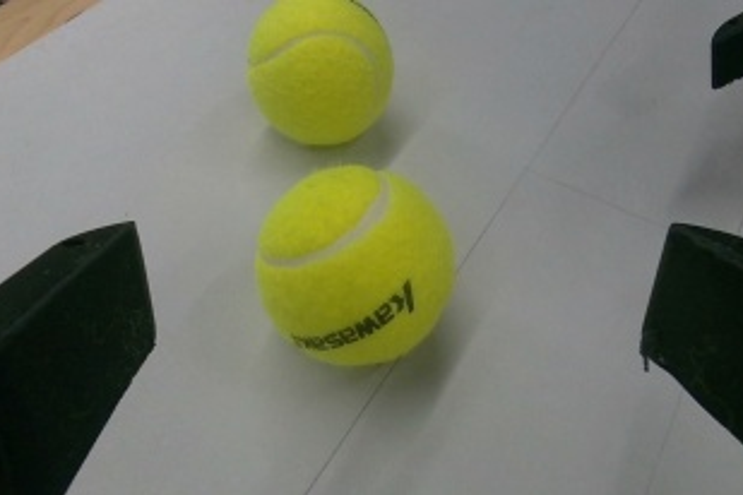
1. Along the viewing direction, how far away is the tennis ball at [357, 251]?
14.7 cm.
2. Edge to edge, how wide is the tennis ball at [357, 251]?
6.2 cm.
